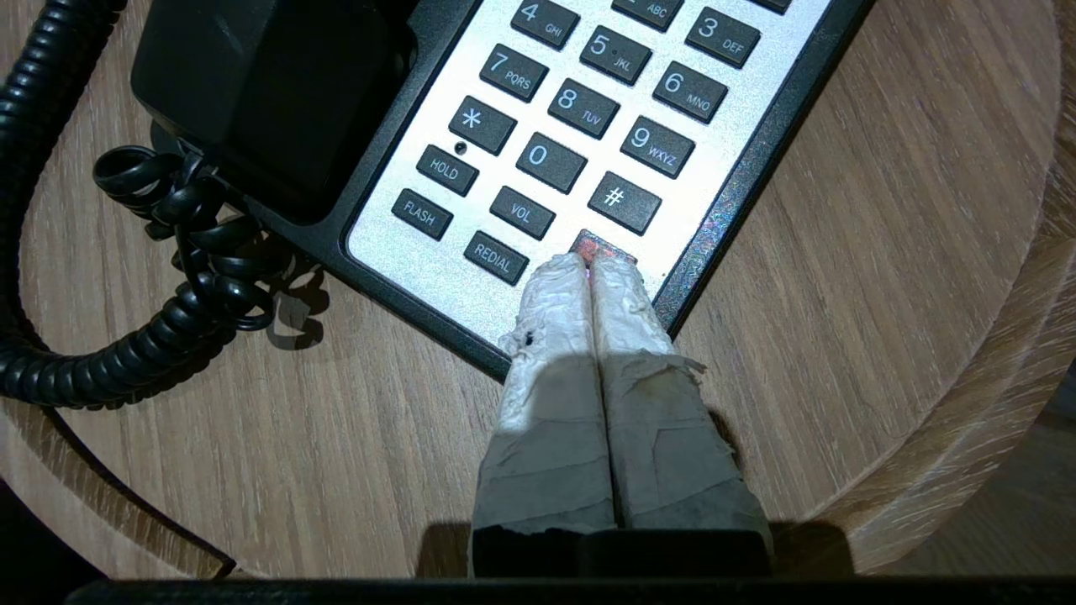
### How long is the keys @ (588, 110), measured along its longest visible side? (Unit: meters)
I'd put the keys @ (588, 110) at 0.015 meters.

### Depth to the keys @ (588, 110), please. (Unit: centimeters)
The depth is 12.9 centimeters.

